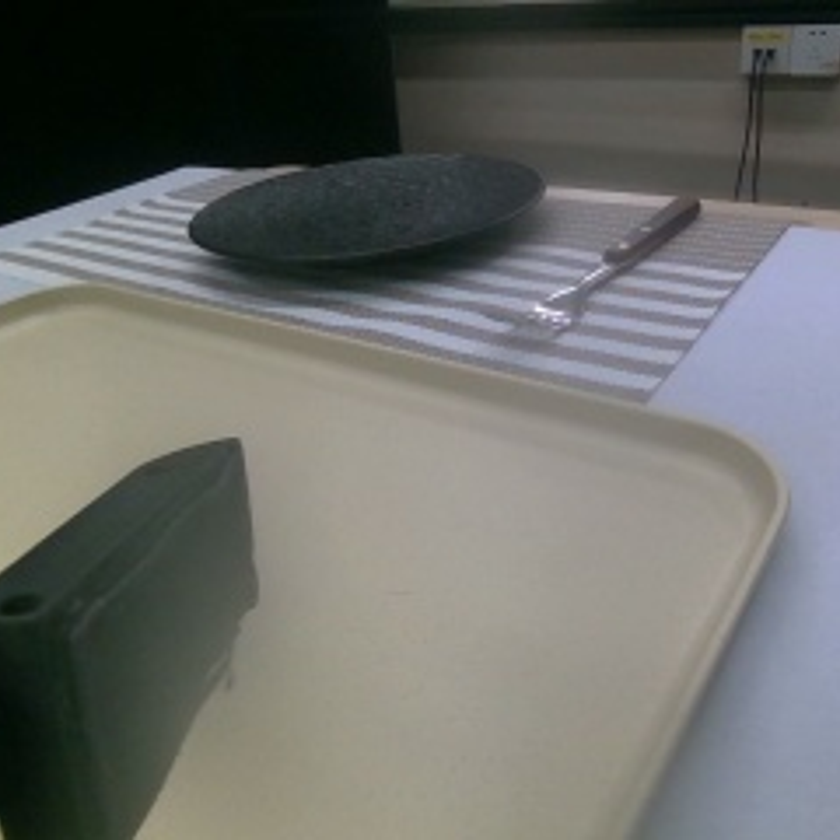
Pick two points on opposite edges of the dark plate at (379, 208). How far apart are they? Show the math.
Real size ≈ 20.0 cm
Edges: (194, 239), (540, 181)
Apparent size = √((540 - 194)² + (239 - 181)²) = 351 px
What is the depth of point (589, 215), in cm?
46.0
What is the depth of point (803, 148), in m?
1.416
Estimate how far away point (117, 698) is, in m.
0.063
